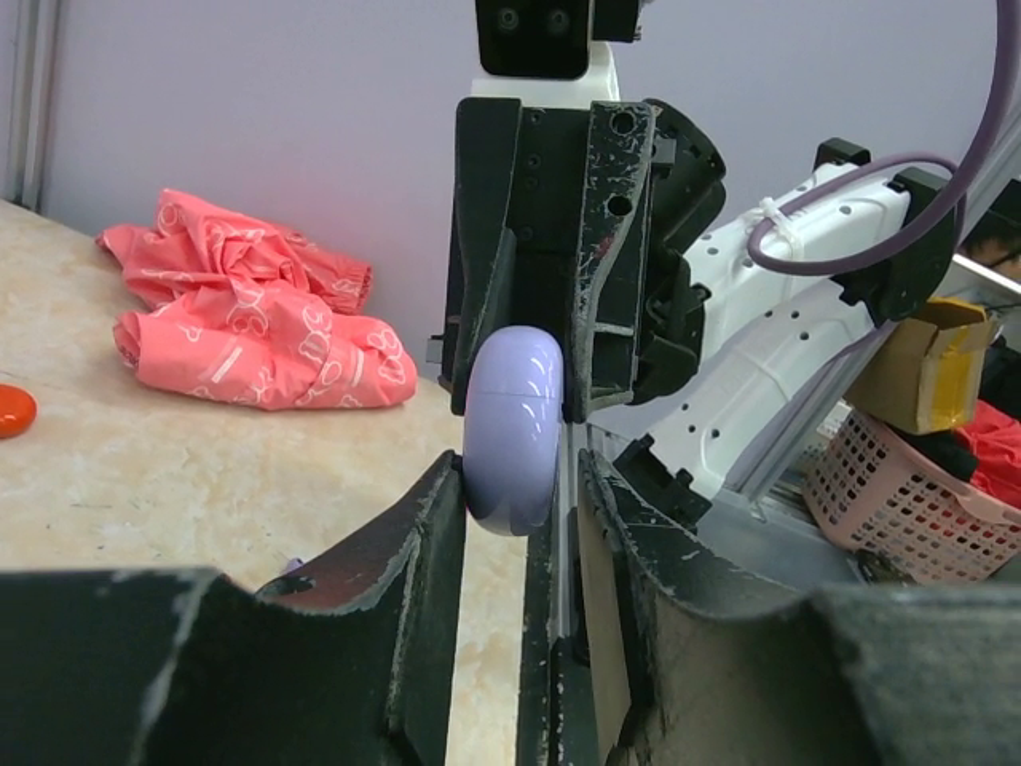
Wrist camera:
How long would the lilac charging case be if I held it up to a ruler? Round it. Tell me briefly.
Measured along its longest side, the lilac charging case is about 0.04 m.
How far is the lilac charging case from me, looking through this camera? Round it. Tell me briefly.
The estimated depth of the lilac charging case from the camera is 0.13 m.
Determine whether the lilac charging case is narrower than 0.04 m. (Y/N)
Y
distance camera the orange disc
Round it. Tell me briefly.
Seen from the camera, the orange disc lies at a depth of 0.45 m.
